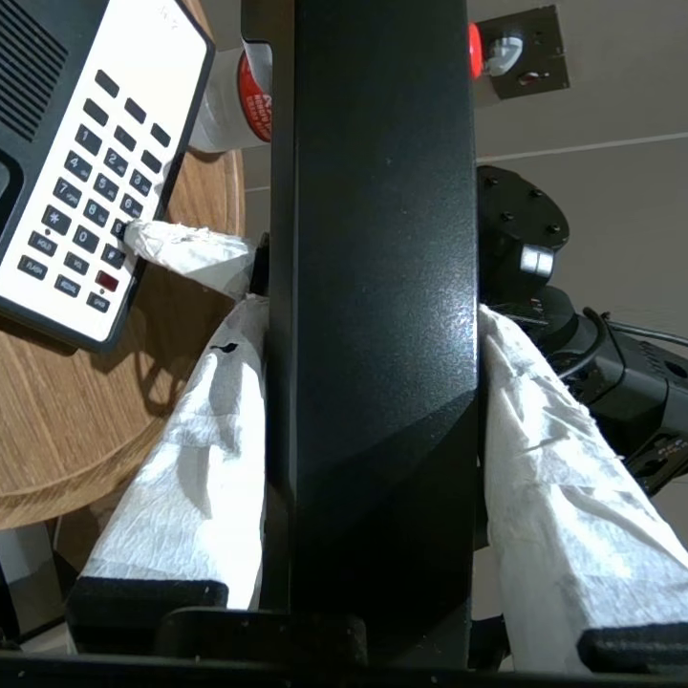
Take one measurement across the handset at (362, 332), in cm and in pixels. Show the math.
True span ≈ 3.3 cm
Edges: (269, 338), (475, 326)
Span in pixels = √((475 − 269)² + (338 − 326)²) = 206 px
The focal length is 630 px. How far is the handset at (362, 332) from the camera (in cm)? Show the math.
Distance from the camera = focal length × true span ÷ span in pixels = 630 × 3.3 ÷ 206 = 10.1 cm
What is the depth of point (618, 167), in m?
0.928
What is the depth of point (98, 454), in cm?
38.5
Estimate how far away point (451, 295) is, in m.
0.099
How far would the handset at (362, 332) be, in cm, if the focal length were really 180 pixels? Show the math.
Distance from the camera = focal length × true span ÷ span in pixels = 180 × 3.3 ÷ 206 = 2.9 cm
